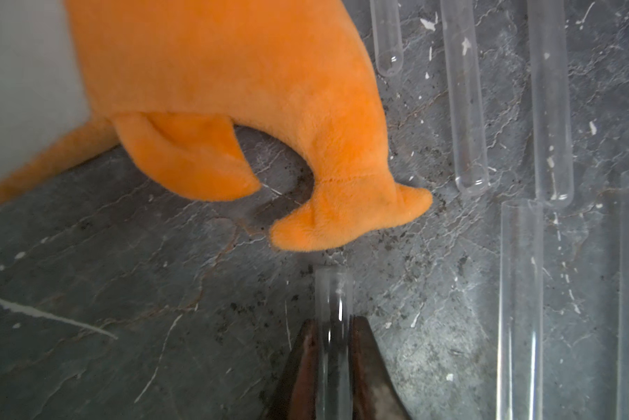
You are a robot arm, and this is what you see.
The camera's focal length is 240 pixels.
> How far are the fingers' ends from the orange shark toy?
Around 9.9 cm.
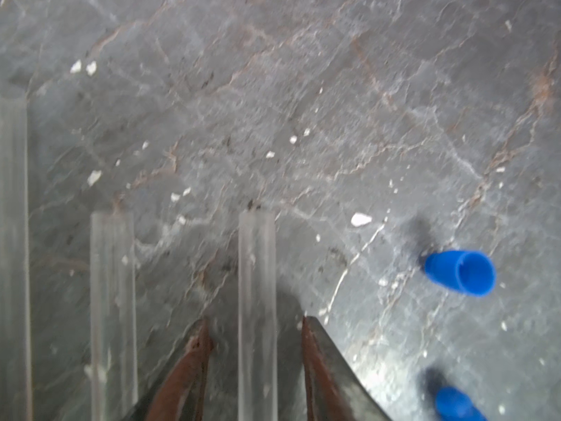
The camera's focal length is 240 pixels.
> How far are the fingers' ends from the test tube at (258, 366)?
Around 1.3 cm.
